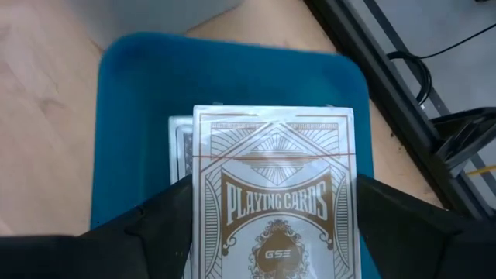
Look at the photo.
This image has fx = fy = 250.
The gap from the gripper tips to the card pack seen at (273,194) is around 0.014 m.
